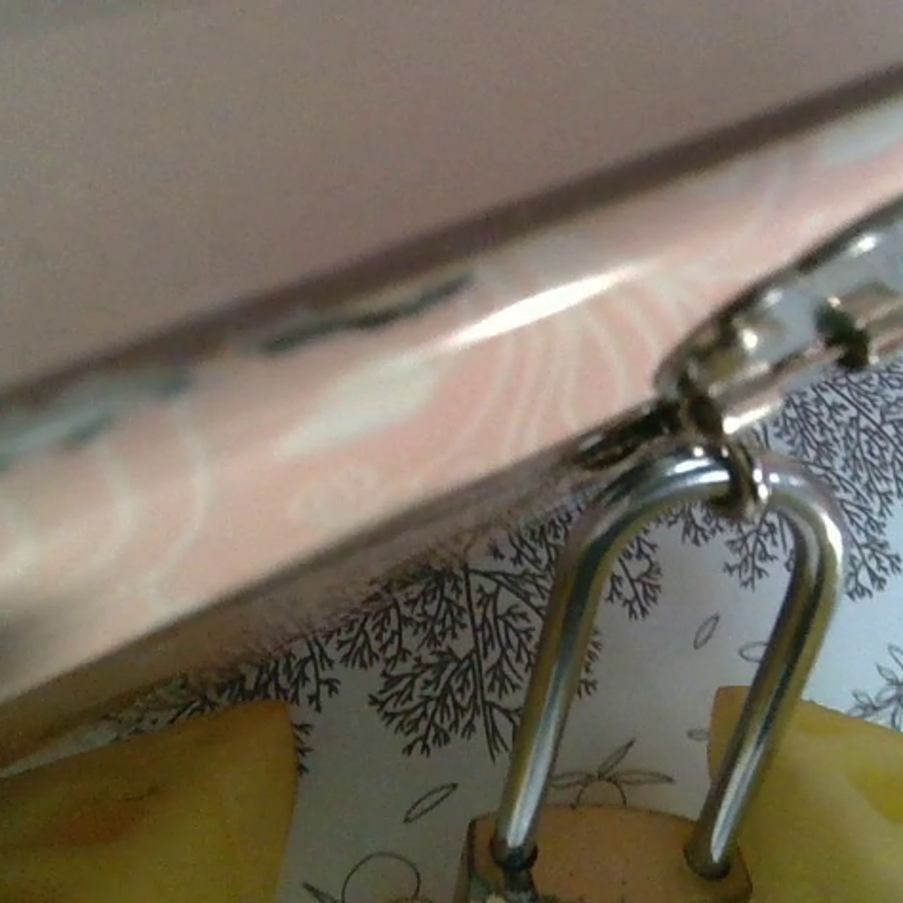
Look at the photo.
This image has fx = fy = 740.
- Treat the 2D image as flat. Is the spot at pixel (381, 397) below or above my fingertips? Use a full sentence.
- The spot at pixel (381, 397) appears above the fingertips in the 2D image.
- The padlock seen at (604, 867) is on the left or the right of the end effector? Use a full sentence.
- Relative to my fingers, the padlock seen at (604, 867) is on my right.
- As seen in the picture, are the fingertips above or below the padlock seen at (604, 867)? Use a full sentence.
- The fingertips appear above the padlock seen at (604, 867) in the picture.
